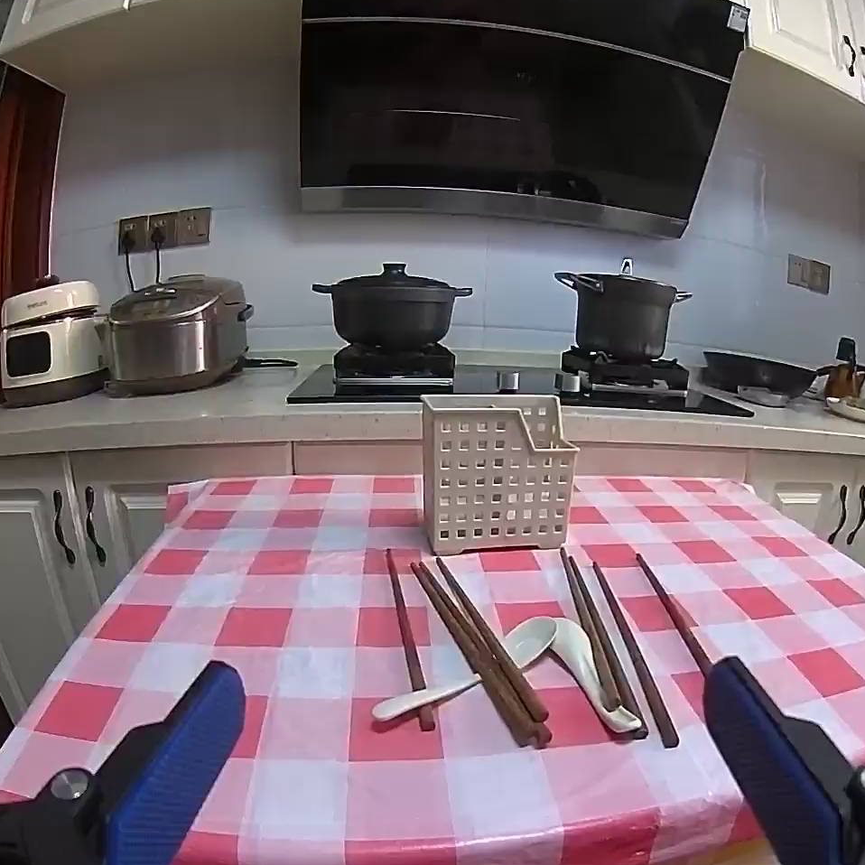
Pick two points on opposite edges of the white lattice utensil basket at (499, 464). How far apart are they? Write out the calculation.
True span ≈ 15.0 cm
Edge pixels: (424, 475), (573, 473)
Span in the image = √((573 - 424)² + (475 - 473)²) = 149 px
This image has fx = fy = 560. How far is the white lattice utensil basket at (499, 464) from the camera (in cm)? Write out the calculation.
Distance from the camera = focal length × true span / span in the image = 560 × 15.0 / 149 = 56.4 cm
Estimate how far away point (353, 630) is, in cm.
42.5
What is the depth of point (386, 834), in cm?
25.0
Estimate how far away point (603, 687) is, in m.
0.357
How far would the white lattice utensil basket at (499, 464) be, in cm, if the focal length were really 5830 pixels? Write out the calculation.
Distance from the camera = focal length × true span / span in the image = 5830 × 15.0 / 149 = 586.9 cm
